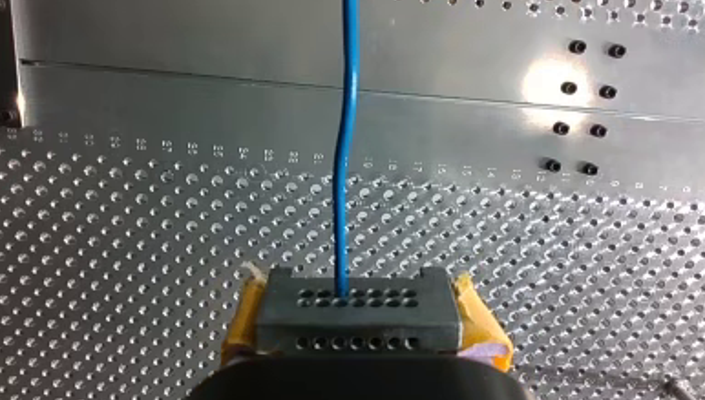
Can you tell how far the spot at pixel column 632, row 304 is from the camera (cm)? 47.9cm
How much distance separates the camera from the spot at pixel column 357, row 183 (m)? 0.446m
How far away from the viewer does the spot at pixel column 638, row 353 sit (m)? 0.491m
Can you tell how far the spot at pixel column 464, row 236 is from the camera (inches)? 18.1in
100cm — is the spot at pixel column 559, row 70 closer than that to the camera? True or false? true
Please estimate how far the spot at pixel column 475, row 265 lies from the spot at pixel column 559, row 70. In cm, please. 16.8cm
